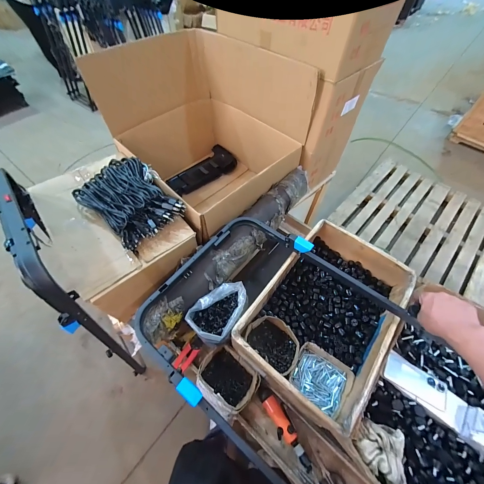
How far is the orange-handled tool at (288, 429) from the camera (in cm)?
66.1
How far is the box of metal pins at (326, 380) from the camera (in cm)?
66.6
